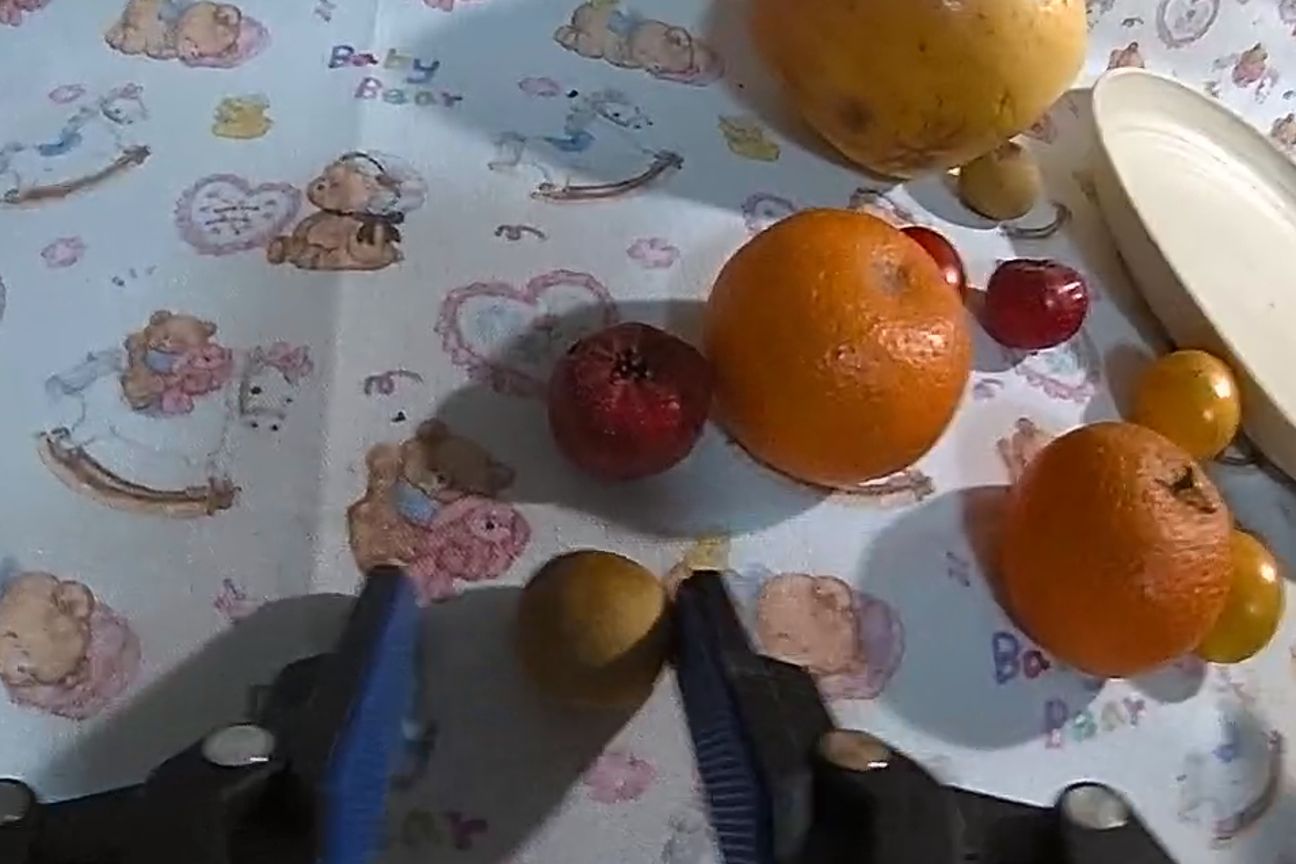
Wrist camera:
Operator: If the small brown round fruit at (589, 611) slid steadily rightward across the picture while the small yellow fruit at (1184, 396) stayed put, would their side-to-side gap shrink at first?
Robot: yes
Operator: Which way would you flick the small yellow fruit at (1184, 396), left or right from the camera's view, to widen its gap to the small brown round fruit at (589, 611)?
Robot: right
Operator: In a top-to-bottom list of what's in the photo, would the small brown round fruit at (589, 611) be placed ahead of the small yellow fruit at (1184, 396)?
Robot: no
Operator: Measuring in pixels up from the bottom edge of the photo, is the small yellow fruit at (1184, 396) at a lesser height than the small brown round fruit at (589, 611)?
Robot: no
